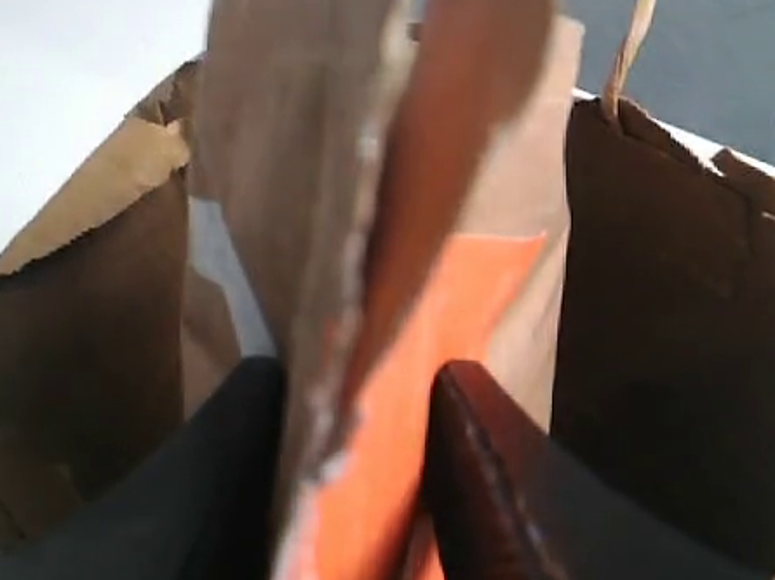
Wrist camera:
Question: What's the forward offset of the open bag @ (699, 312) from the fingertips along the tool axis?
Options: 91 mm | 16 mm | 51 mm | 29 mm
Answer: 91 mm

Question: Can you see if the open bag @ (699, 312) is left of the fingertips?
Options: Yes | No
Answer: No

